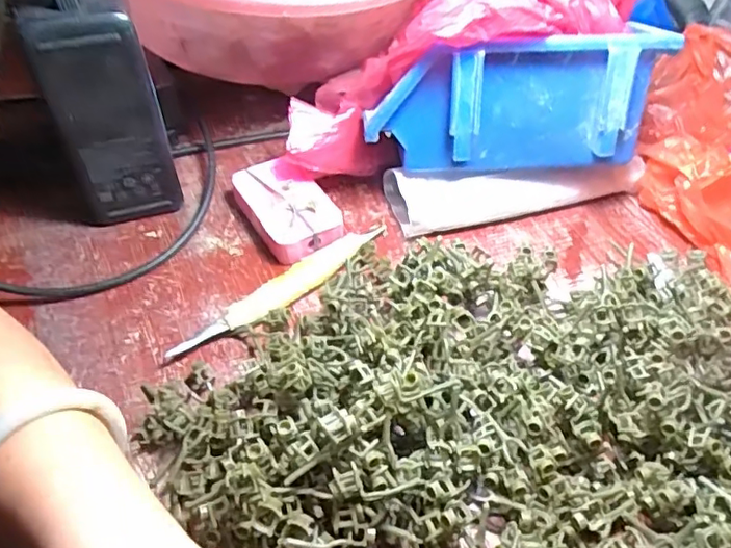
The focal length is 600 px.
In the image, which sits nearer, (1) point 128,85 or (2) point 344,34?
(1) point 128,85

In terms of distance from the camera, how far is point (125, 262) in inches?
14.27

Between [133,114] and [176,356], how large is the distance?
12.9 centimetres

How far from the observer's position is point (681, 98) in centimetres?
45.4

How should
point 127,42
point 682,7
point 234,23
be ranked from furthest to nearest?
point 682,7, point 234,23, point 127,42

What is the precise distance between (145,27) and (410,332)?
22.9 cm

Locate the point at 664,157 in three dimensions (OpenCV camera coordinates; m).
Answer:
(0.200, -0.078, 0.398)

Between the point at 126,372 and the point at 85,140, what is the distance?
12.5 centimetres

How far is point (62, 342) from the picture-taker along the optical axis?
12.98 inches

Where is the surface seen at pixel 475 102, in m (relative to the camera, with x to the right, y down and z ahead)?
(0.063, -0.098, 0.347)

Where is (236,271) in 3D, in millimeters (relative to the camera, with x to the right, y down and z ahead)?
(-77, -1, 365)

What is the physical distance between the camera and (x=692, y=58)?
457 millimetres

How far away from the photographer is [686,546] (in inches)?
9.62

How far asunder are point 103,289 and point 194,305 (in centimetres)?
5.3

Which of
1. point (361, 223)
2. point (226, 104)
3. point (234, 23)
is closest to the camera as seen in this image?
point (234, 23)

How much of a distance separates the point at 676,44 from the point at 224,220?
28.7 cm

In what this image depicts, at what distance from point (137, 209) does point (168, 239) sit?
2.6 centimetres

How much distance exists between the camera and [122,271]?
359mm

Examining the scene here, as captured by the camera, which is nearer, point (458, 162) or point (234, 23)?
point (234, 23)

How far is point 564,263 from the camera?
1.237 ft

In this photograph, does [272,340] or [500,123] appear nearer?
[272,340]

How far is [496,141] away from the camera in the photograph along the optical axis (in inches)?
14.36

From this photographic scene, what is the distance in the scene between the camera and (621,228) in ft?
1.307
